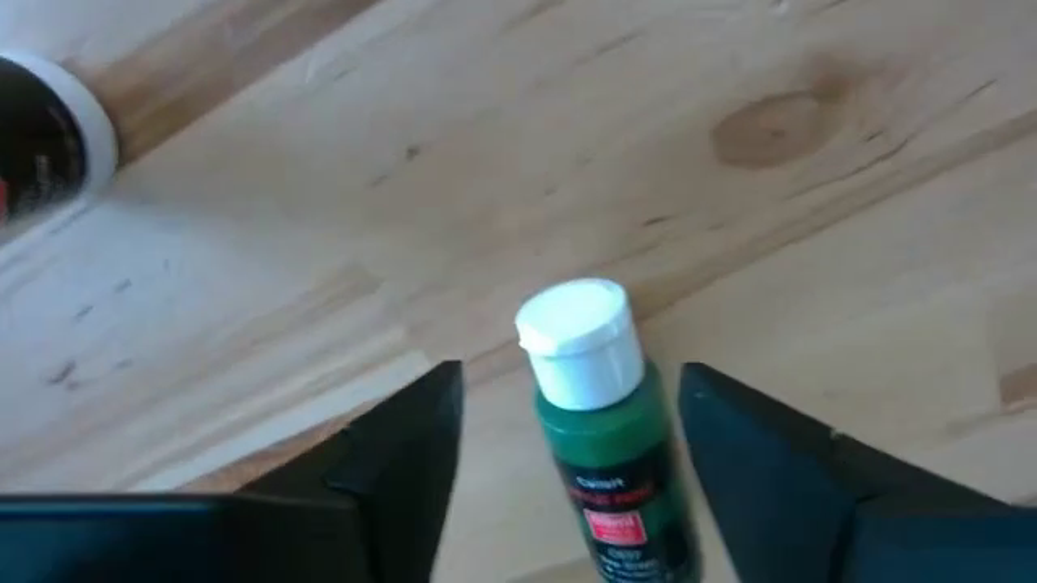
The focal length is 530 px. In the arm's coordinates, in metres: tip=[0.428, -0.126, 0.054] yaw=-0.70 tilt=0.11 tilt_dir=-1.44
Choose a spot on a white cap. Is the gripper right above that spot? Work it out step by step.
White cap: at (577, 337)
Going straight down, the gripper lands at: (562, 359)
Offset right in the image ≈ 0.004 m
Offset up in the image ≈ 0.005 m
Image right, in the arm's axes = (cos(yaw), sin(yaw)) = (cos(-0.70), sin(-0.70)) = (0.765, -0.644)
Image up, in the arm's axes = (-sin(yaw), cos(yaw)) = (0.644, 0.765)
Move = offset right × image right + offset up × image up = 0.004 × (0.765, -0.644) + 0.005 × (0.644, 0.765) = (0.006, 0.001) m
New position = tip + move = (0.428, -0.126) + (0.006, 0.001) = (0.434, -0.125) m
Distance to move = √(0.006² + 0.001²) = 0.006 m
Lined up (within 0.02 m)? 0.006 < 0.02, so yes
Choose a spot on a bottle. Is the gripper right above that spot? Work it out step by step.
Bottle: at (608, 462)
Going straight down, the gripper lands at: (562, 359)
Offset right in the image ≈ 0.011 m
Offset up in the image ≈ -0.027 m
Image right, in the arm's axes = (cos(yaw), sin(yaw)) = (cos(-0.70), sin(-0.70)) = (0.765, -0.644)
Image up, in the arm's axes = (-sin(yaw), cos(yaw)) = (0.644, 0.765)
Move = offset right × image right + offset up × image up = 0.011 × (0.765, -0.644) + (-0.027) × (0.644, 0.765) = (-0.009, -0.028) m
New position = tip + move = (0.428, -0.126) + (-0.009, -0.028) = (0.419, -0.154) m
Distance to move = √((-0.009)² + (-0.028)²) = 0.029 m
Lined up (within 0.02 m)? 0.029 ≥ 0.02, so no
